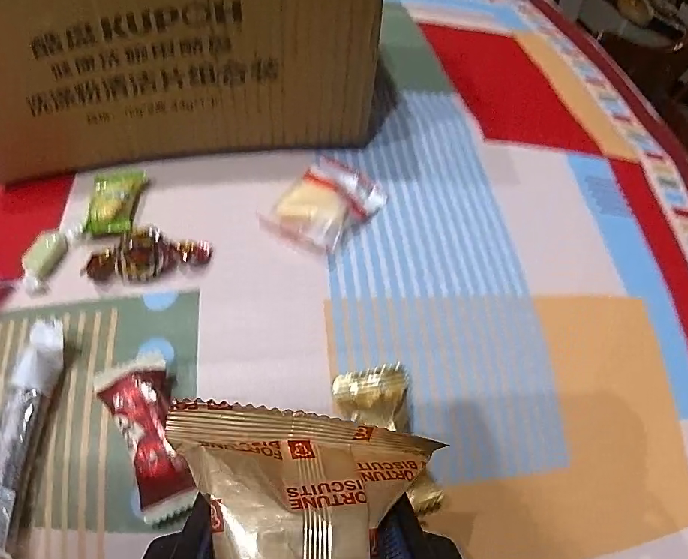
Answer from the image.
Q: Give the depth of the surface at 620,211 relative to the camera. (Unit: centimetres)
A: 26.5 cm
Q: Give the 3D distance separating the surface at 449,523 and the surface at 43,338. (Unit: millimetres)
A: 189 mm
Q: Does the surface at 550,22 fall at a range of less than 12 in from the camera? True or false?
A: false
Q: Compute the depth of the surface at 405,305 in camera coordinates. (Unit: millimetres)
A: 209 mm
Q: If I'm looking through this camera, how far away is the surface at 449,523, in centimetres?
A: 15.7 cm
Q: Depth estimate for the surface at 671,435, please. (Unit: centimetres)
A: 18.4 cm
